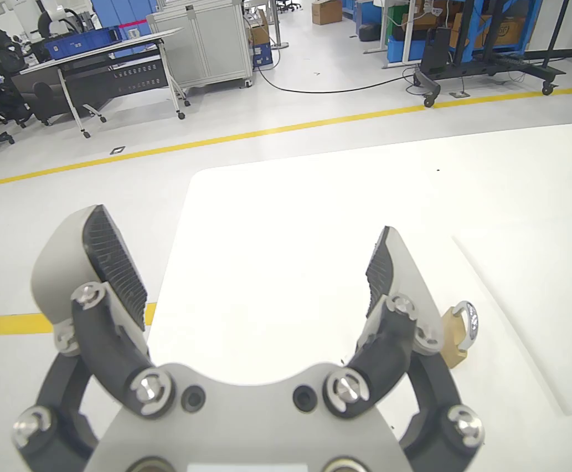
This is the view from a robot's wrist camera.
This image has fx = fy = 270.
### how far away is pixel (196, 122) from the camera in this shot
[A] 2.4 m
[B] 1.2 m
[A]

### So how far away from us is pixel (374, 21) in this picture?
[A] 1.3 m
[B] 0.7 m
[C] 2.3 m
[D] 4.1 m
[D]

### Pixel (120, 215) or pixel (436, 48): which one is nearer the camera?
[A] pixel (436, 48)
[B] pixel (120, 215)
[B]

